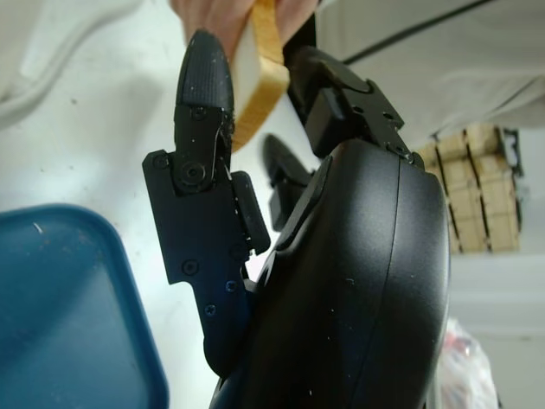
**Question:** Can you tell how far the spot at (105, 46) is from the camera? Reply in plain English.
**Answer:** Somewhere near 8.4 inches.

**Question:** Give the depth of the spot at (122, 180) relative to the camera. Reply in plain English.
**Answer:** I'd say 7.9 inches.

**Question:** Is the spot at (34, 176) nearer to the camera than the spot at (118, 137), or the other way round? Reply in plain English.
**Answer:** The spot at (34, 176) is nearer.

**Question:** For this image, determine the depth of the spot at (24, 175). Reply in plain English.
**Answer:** The spot at (24, 175) sits about 5.9 inches away.

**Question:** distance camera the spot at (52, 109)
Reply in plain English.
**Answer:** Roughly 6.7 inches.

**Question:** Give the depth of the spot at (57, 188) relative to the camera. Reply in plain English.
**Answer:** I'd estimate 6.4 inches.

